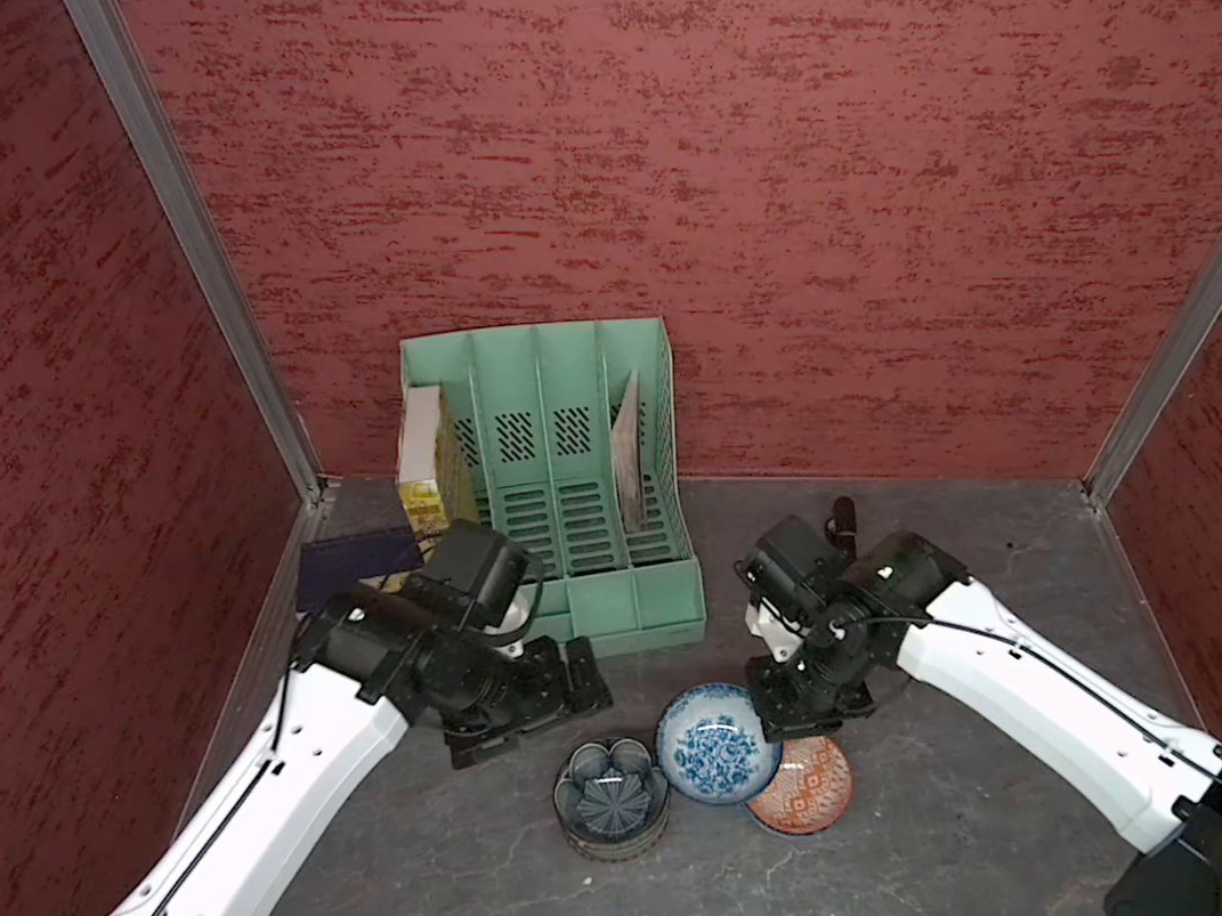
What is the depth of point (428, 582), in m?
0.555
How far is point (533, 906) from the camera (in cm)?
84.9
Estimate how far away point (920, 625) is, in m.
0.523
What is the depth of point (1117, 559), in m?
1.220
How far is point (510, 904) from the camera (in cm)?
85.1
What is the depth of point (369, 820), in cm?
90.8
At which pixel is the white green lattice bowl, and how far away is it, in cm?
(622, 853), 80.9 cm
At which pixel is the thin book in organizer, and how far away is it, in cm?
(632, 465), 112.5 cm
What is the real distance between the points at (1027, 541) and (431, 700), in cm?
93.4
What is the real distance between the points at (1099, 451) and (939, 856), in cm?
68.1
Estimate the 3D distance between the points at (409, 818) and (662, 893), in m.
0.290
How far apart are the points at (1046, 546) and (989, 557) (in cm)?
8.6
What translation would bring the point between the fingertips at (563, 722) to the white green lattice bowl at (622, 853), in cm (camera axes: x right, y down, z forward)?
4.8, 14.4, 7.7
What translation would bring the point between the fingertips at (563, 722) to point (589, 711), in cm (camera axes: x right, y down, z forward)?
3.3, -2.8, -9.6
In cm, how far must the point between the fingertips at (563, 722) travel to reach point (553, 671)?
10.7
